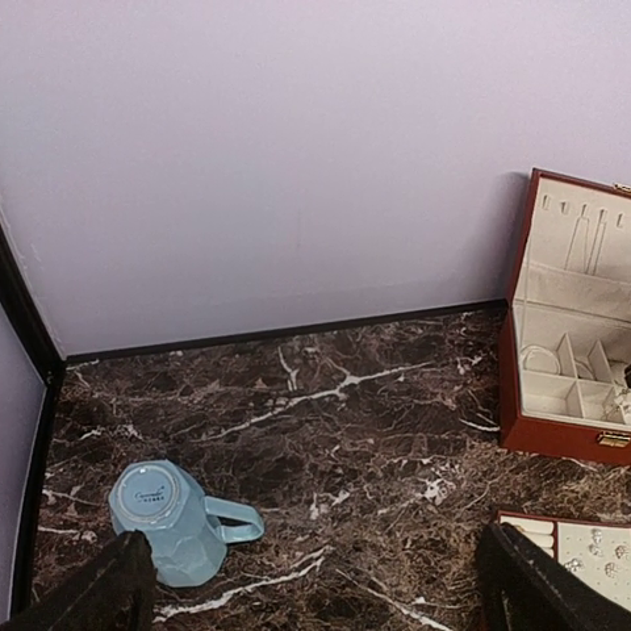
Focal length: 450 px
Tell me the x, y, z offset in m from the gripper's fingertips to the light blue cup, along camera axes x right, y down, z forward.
[-0.108, 0.074, 0.193]
